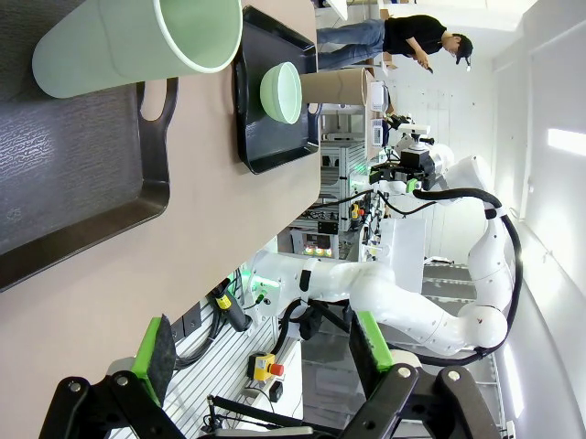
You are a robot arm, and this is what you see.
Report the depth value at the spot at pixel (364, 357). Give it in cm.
It's about 11.5 centimeters away.
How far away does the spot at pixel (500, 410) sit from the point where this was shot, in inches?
Approximately 101.5 inches.
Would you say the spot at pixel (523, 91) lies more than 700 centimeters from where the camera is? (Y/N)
N
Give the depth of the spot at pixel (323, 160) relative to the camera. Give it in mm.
It's roughly 2489 millimeters from the lens.
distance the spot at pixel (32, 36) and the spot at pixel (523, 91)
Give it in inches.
It's about 168.4 inches.
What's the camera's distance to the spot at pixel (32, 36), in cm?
Looks like 17.9 centimeters.
